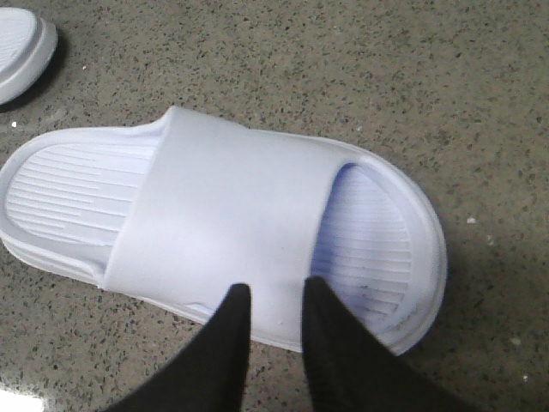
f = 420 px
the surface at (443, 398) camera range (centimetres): 6.2
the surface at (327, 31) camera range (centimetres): 25.9
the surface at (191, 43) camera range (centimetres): 28.6
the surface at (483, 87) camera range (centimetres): 21.7
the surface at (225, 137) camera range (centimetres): 18.5
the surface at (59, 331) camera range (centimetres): 22.3
